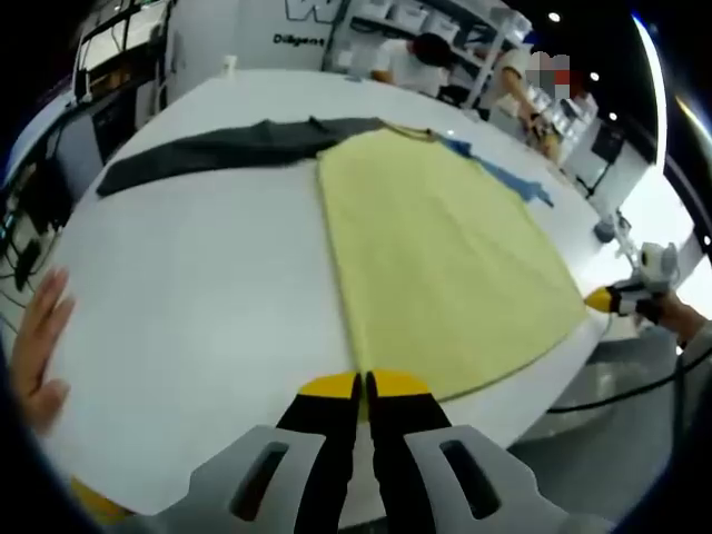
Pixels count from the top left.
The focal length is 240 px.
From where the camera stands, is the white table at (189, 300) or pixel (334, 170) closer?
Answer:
the white table at (189, 300)
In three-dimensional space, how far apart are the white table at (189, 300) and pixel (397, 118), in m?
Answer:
approx. 0.527 m
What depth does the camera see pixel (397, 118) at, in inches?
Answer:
approx. 17.9 in
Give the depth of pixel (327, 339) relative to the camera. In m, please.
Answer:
approx. 0.135 m
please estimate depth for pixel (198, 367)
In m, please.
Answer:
approx. 0.101 m
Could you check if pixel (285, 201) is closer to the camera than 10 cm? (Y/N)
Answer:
N
